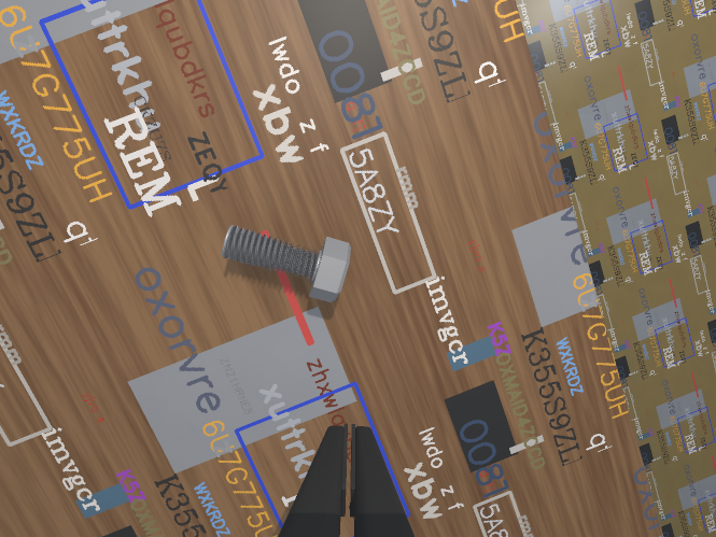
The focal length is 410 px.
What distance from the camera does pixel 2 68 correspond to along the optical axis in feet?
0.706

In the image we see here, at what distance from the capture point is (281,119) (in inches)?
9.21

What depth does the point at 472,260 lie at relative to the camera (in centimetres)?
25.8

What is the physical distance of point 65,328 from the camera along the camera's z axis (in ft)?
0.780

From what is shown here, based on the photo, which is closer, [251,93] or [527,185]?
[251,93]

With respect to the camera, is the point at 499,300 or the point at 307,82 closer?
the point at 307,82

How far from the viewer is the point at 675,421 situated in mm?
1086

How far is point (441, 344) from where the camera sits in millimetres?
264

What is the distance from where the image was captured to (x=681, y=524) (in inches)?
44.71

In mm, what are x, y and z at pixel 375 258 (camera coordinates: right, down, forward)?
(10, -6, 251)

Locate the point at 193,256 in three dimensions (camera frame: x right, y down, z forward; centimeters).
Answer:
(-9.7, -0.7, 24.0)

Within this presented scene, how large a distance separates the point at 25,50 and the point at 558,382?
37.0cm

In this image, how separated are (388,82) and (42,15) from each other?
18.7 centimetres

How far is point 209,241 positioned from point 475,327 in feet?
0.568

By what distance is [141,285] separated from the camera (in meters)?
0.239

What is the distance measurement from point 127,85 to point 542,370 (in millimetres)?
304
